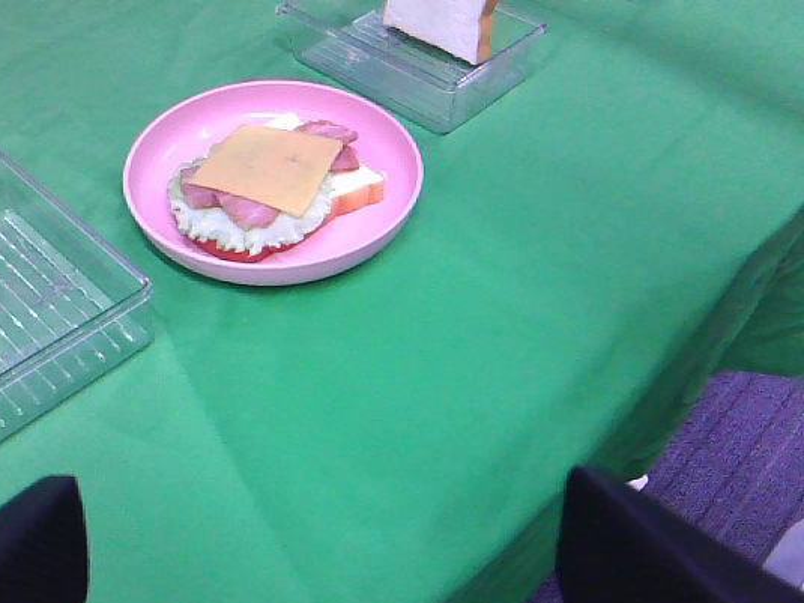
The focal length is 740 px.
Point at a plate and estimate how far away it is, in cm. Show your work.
Position in the image: (181, 136)
Opposite edges: (123, 182), (421, 182)
Size in pixels = 421 - 123 = 298 px
True size: about 20.7 cm
Distance = focal length * true size / size in pixels = 740 * 20.7 / 298 = 51.4 cm
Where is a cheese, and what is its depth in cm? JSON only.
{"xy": [274, 166], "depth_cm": 51.8}
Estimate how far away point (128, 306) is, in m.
0.422
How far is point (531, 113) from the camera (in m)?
0.618
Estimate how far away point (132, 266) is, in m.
0.436
